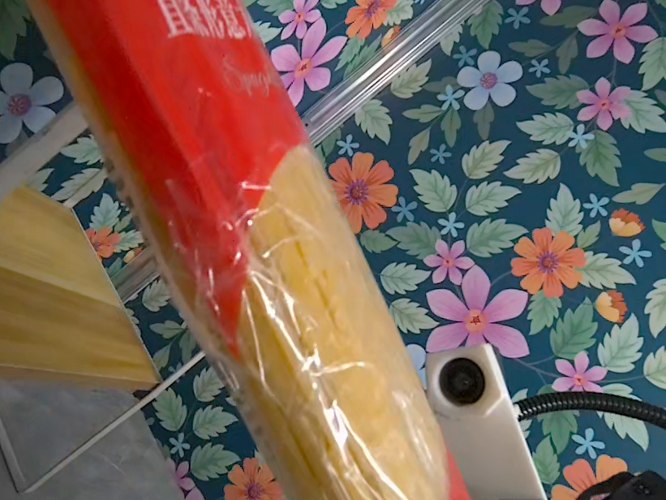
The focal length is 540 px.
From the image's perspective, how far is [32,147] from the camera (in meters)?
0.187

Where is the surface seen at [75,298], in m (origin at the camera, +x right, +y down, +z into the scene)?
(-0.206, 0.036, 0.411)

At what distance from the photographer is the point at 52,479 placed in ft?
1.637

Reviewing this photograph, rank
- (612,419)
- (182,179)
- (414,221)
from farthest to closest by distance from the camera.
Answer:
(414,221) > (612,419) > (182,179)

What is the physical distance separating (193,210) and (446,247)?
0.689 meters

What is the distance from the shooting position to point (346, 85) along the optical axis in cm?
84.3

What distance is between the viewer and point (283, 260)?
0.132m

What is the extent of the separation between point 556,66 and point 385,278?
36.9 centimetres

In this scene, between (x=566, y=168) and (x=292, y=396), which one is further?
(x=566, y=168)

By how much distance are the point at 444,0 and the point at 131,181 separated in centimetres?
82.4

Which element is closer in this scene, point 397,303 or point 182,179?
point 182,179

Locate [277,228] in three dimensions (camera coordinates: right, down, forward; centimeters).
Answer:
(-1.5, -0.4, 13.3)

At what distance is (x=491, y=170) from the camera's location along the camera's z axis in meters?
0.803

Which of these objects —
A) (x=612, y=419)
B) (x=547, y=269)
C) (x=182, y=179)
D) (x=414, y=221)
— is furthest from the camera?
(x=414, y=221)

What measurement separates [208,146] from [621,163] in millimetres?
761

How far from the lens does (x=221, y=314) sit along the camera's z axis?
0.126m

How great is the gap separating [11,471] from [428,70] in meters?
0.741

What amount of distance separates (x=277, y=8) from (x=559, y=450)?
607 millimetres

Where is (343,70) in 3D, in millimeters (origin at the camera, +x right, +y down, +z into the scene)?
(9, -242, 819)

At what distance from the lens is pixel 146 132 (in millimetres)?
126

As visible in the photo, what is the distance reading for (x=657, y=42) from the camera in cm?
80.2

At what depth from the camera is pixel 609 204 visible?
756mm

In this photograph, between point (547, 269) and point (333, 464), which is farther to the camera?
point (547, 269)
